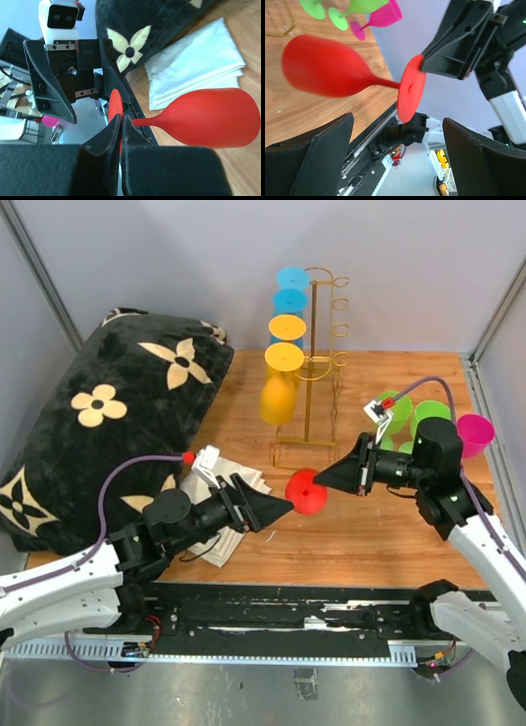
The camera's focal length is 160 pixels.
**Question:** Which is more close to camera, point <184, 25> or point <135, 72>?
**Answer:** point <184, 25>

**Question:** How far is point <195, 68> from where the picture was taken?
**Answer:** around 403 mm

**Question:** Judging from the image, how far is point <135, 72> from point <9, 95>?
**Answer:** around 662 mm

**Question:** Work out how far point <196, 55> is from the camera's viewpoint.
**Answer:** around 418 mm

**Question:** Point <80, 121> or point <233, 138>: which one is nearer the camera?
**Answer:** point <233, 138>

